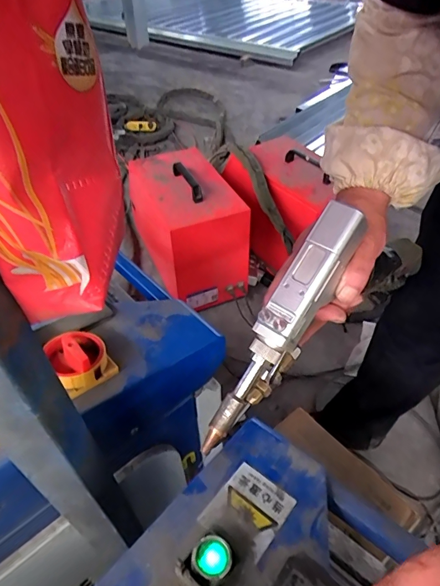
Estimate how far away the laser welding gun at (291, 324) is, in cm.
37.1
